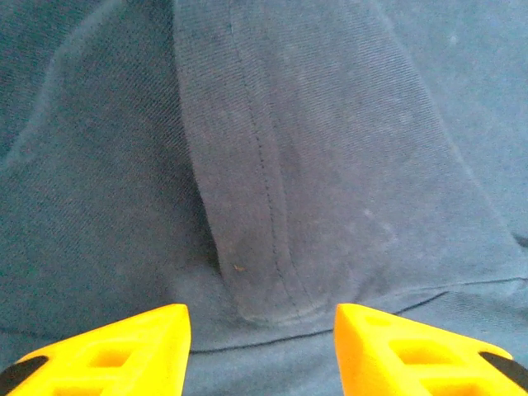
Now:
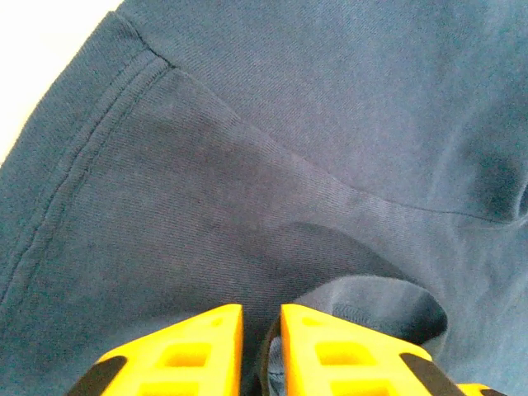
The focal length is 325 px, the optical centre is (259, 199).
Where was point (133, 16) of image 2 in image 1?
out of view
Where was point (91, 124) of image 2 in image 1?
out of view
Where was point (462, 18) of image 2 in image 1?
out of view
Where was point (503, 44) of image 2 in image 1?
out of view
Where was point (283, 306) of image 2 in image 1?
on the gripper
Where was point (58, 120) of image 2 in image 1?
out of view
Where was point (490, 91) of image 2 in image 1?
out of view
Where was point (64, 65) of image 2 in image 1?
out of view
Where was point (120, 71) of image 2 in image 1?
out of view
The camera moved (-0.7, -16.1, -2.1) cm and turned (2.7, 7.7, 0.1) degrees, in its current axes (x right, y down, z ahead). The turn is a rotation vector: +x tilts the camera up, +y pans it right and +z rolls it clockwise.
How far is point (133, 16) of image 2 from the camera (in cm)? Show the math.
In image 1: out of view, so can't triangulate
Depth ≈ 8.2 cm
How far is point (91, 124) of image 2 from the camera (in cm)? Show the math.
In image 1: out of view, so can't triangulate
Depth ≈ 8.1 cm
